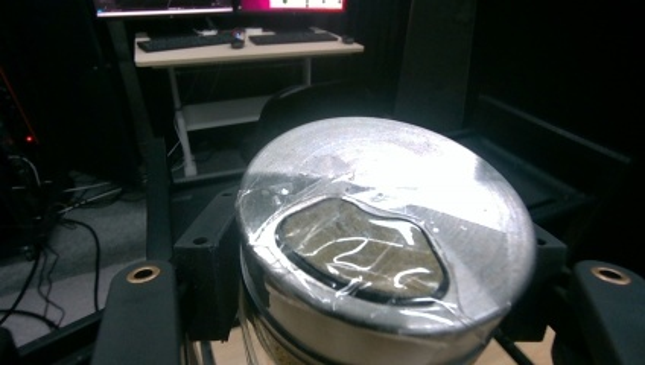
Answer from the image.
Query: Okay, how far behind point (355, 263) does point (169, 34) sit in centimetres?
Result: roughly 154.7 cm
Query: How far is it from point (355, 263) over to the tin located at (379, 251) in centimetres?
Result: roughly 0.6 cm
Query: Camera distance of the tin located at (379, 251) in centimetres?
Result: roughly 6.7 cm
Query: Measured from the camera, is point (624, 294) farther than point (55, 193)?
Result: no
